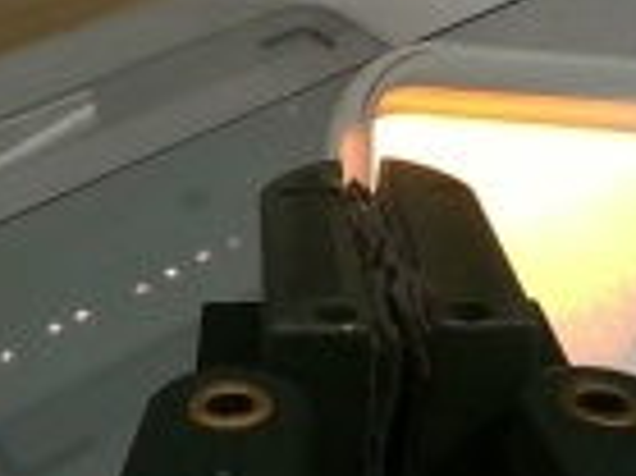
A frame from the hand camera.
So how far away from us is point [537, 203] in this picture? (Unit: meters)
0.108
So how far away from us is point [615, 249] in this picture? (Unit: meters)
0.110
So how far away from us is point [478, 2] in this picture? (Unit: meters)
0.347
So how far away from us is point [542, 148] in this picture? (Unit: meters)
0.107
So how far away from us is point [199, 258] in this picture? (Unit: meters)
0.208
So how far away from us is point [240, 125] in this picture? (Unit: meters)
0.191
